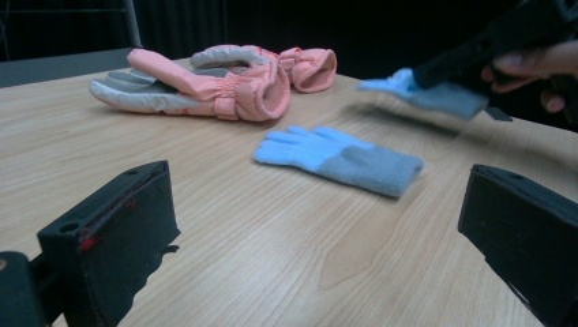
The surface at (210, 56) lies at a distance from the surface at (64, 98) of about 0.187 m.
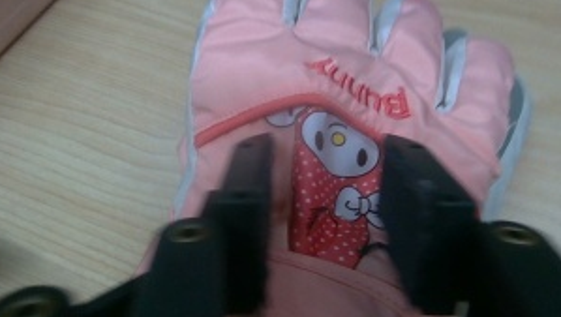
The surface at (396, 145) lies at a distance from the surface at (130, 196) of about 0.150 m.
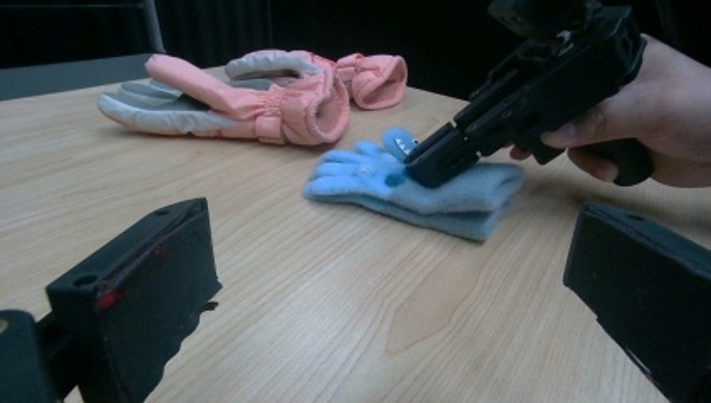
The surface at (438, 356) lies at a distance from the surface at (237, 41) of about 1.532 m.
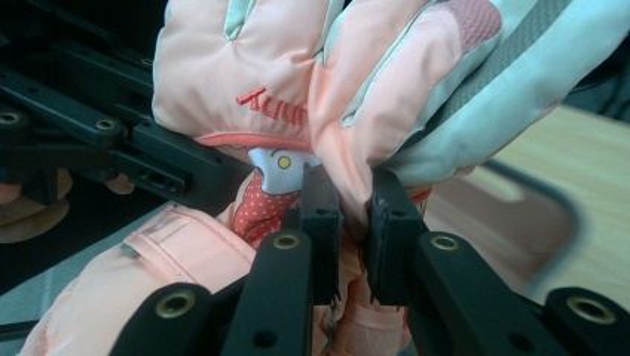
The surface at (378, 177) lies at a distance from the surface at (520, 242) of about 0.268 m.
